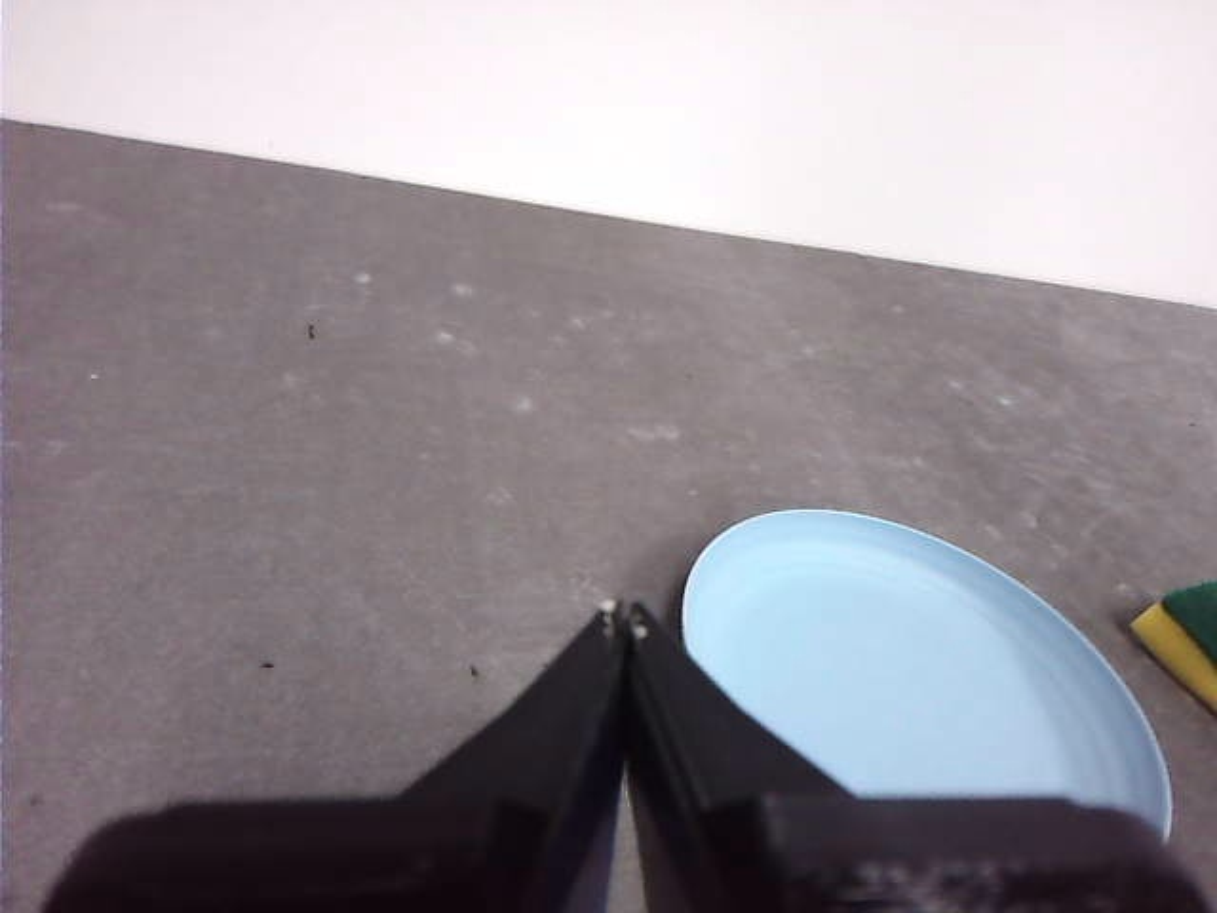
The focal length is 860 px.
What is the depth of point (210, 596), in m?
0.33
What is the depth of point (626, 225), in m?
0.79
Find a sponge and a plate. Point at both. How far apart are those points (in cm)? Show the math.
Sponge: pixel (1176, 628), depth ≈ 43.1 cm
Plate: pixel (906, 664), depth ≈ 38.9 cm
Gap in the image plane ≈ 14.7 cm
Depth gap = 43.1 − 38.9 = 4.2 cm
Distance = √(gap in the image plane² + depth gap²) = √(14.7² + 4.2²) = 15.3 cm
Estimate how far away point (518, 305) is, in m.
0.60
